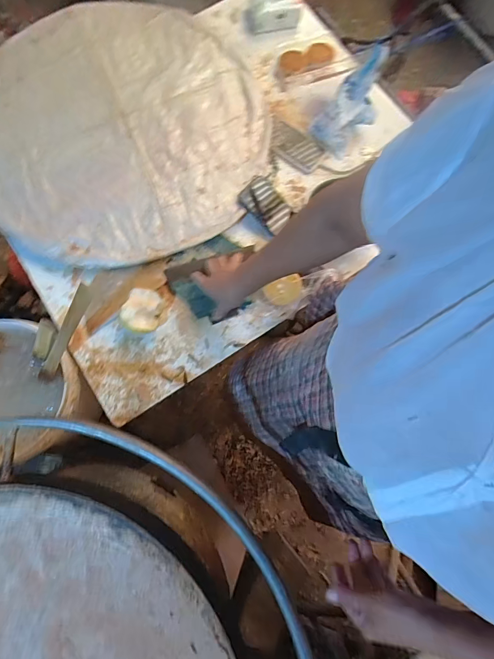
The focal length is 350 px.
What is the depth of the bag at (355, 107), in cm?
77.9
